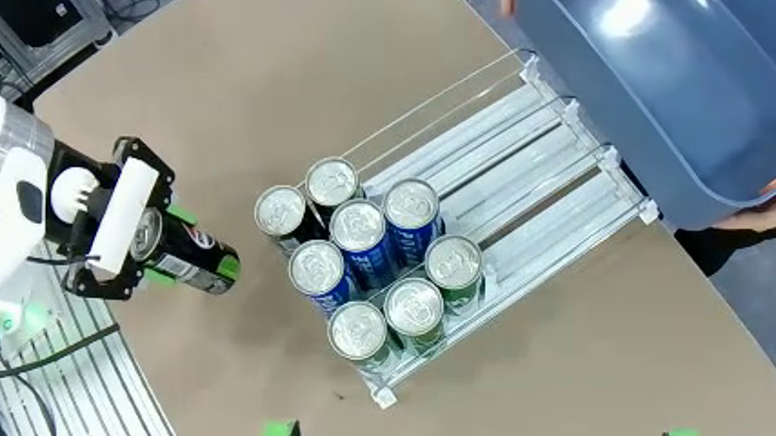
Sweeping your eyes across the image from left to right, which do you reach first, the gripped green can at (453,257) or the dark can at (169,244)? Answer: the dark can
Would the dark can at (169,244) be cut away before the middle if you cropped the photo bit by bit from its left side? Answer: yes
